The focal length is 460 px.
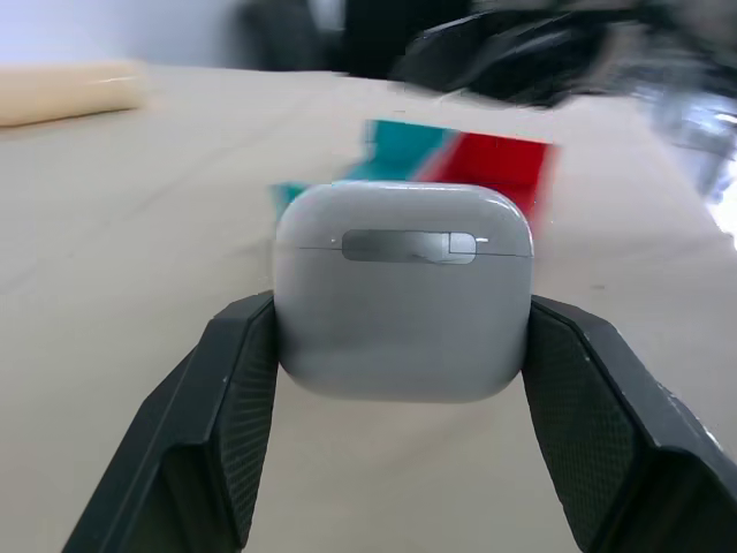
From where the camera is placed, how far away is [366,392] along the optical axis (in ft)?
0.295

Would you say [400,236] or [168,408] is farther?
[400,236]

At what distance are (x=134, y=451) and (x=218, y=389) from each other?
0.013 metres

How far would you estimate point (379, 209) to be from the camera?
0.088 metres

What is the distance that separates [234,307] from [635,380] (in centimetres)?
6.9

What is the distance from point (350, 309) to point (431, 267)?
1.7cm

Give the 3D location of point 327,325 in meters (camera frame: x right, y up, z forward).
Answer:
(-0.008, -0.009, 0.089)

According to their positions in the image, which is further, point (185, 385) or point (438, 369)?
point (438, 369)

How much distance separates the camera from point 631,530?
6.3 centimetres

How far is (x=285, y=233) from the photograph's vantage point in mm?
88

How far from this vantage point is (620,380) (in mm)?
63

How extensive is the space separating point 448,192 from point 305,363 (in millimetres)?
44

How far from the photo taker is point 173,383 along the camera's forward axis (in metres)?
0.066

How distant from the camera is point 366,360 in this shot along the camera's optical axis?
0.293ft

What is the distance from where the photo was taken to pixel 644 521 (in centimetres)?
6.1

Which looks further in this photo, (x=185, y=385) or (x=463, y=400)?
(x=463, y=400)

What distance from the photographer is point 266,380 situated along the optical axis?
0.085 metres

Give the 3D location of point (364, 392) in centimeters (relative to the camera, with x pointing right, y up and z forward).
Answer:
(-0.1, -2.3, 9.0)

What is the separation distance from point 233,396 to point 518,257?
0.056 meters

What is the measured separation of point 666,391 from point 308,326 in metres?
0.060

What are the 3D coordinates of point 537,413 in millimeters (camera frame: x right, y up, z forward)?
(33, -26, 88)
